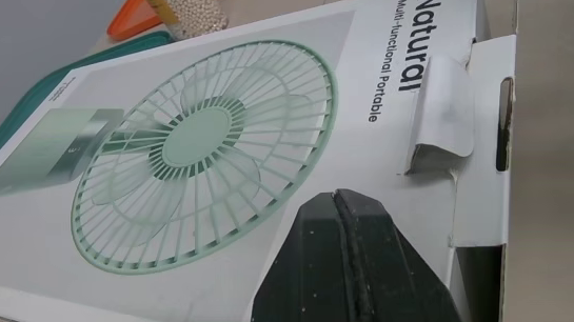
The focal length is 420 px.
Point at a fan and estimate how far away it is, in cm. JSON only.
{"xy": [217, 147], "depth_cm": 14.9}
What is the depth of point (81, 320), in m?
0.122
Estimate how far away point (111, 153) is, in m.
0.176
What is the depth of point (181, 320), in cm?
10.7
